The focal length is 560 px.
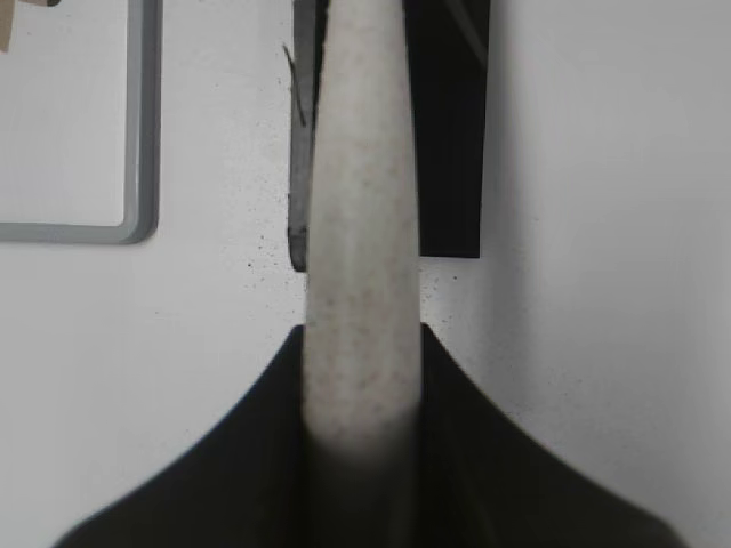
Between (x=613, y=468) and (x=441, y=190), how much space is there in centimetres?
13.7

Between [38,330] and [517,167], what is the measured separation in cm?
23.0

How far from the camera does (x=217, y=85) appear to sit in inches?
9.78

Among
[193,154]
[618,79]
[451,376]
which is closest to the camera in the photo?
[451,376]

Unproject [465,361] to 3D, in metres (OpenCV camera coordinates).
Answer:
(0.042, 0.047, 0.242)

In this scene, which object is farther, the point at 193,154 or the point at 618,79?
the point at 193,154

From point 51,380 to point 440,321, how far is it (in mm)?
183

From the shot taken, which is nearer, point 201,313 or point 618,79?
point 618,79

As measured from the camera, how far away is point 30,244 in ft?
0.859

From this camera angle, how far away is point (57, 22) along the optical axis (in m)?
0.250

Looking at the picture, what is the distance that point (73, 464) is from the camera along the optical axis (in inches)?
10.45

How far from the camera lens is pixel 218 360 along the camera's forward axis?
0.255 m

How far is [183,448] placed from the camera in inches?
10.21

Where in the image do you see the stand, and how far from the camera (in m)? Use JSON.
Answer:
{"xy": [451, 171], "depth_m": 0.234}

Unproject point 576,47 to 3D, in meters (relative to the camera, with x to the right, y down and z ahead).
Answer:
(0.085, -0.084, 0.230)

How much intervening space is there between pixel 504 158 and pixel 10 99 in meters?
0.221

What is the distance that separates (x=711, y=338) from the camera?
9.04 inches

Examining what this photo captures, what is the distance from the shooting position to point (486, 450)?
7.4cm
